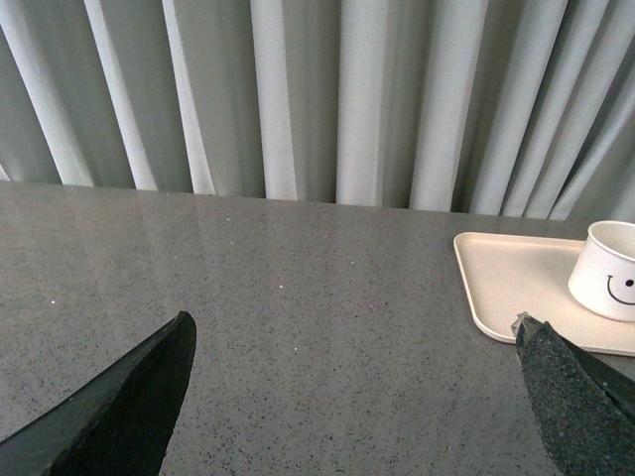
**Question:** The mug at (602, 277) right of the gripper?
**Answer:** Yes.

**Question:** Would the gripper still be short of the mug at (602, 277) after advancing 0.1 m in the direction it points?
**Answer:** Yes.

